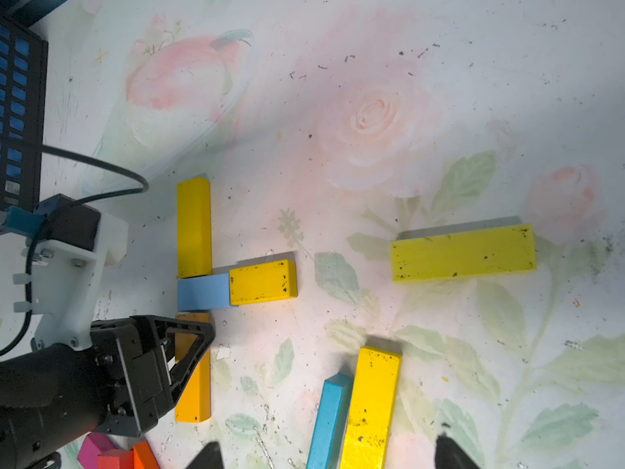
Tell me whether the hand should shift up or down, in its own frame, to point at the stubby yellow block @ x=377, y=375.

Down.

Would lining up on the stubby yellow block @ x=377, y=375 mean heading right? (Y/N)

Y.

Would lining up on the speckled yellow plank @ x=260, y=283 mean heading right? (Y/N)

N.

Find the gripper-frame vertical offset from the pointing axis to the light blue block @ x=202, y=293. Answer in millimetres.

Down: 55 mm.

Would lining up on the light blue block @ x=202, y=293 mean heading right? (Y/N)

N.

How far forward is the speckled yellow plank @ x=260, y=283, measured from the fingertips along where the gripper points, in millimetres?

168 mm.

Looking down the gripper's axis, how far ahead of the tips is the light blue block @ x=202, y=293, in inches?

7.2 in.

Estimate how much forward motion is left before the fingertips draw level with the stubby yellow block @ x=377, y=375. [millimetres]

105 mm.

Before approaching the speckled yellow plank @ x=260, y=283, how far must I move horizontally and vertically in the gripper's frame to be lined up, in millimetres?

Left: 51 mm, down: 37 mm.

